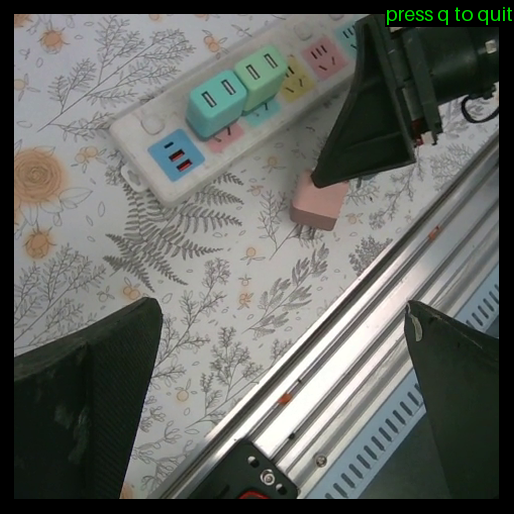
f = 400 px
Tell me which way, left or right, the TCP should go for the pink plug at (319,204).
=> To line up with the pink plug at (319,204), the gripper must shift right.
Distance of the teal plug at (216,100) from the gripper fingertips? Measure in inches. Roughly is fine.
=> The straight-line distance between the gripper tips and the teal plug at (216,100) is 8 in.
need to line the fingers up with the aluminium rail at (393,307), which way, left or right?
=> Horizontally, the aluminium rail at (393,307) is offset from the gripper to the right.
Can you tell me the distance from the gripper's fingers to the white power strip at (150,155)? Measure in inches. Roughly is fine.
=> Right now, the white power strip at (150,155) is 9 in from the gripper tips.
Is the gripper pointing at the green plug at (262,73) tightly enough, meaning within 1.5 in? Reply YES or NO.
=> YES.
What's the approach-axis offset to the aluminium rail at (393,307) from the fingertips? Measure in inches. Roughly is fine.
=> The along-axis distance from the fingertips to the aluminium rail at (393,307) works out to 5 in.
